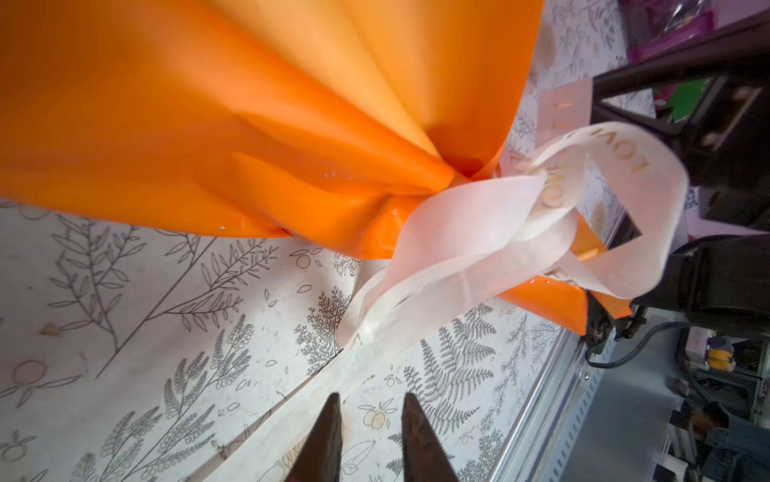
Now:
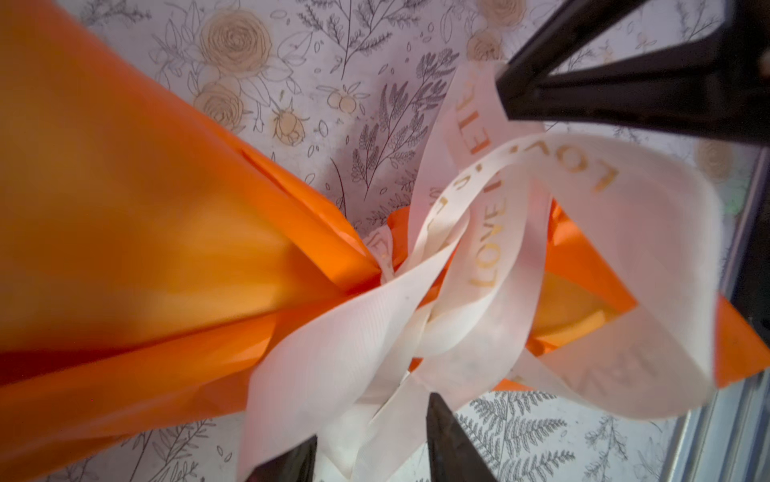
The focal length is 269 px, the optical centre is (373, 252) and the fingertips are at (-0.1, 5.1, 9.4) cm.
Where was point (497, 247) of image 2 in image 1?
[560, 188]
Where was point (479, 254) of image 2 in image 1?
[545, 190]
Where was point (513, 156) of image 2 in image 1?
[587, 137]
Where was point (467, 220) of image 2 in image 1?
[544, 166]
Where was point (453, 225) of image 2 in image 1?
[537, 166]
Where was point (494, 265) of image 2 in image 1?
[558, 198]
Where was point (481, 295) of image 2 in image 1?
[551, 212]
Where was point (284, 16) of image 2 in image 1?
out of view
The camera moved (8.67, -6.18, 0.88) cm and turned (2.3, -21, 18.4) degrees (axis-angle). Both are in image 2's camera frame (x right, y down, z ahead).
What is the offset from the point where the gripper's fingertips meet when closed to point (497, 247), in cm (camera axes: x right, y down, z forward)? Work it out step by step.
Match in image 1: (560, 188)
Lens distortion: small
Without the rotation = (560, 188) rotated by (-2.3, 21, -18.4) degrees = (712, 78)
Shift in x = 712 - 497 = 215 px
Pixels from centre = 712 - 373 = 339 px
Depth = (focal length * move right - pixels from centre * move ahead) / shift = (269 * 8.67 - 339 * 0.88) / 215 = (2332.23 - 298.32) / 215 = 2033.91 / 215 = 9.5 cm
Right of the camera = (x - centre x) * depth / focal length = (497 - 373) * 9.5 / 269 = 4.4 cm
Down from the camera = (y - centre y) * depth / focal length = (247 - 252) * 9.5 / 269 = -0.2 cm
From the fingertips = (right, down, depth) - fingertips = (4.4, -0.2, 9.5) - (-0.1, 5.1, 9.4) = (4.5, -5.3, 0.1) cm
Would closing now pinch that exact spot? no
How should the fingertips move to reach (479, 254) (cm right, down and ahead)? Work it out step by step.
Match in image 1: (545, 190)
Lens distortion: small
Without the rotation = (545, 190) rotated by (-2.3, 21, -18.4) degrees = (686, 91)
Shift in x = 686 - 479 = 207 px
Pixels from centre = 686 - 373 = 313 px
Depth = (focal length * move right - pixels from centre * move ahead) / shift = (269 * 8.67 - 313 * 0.88) / 207 = (2332.23 - 275.44) / 207 = 2056.79 / 207 = 9.9 cm
Right of the camera = (x - centre x) * depth / focal length = (479 - 373) * 9.9 / 269 = 3.9 cm
Down from the camera = (y - centre y) * depth / focal length = (254 - 252) * 9.9 / 269 = 0.1 cm
From the fingertips = (right, down, depth) - fingertips = (3.9, 0.1, 9.9) - (-0.1, 5.1, 9.4) = (4.0, -5.0, 0.5) cm
Would closing now pinch that exact spot? no
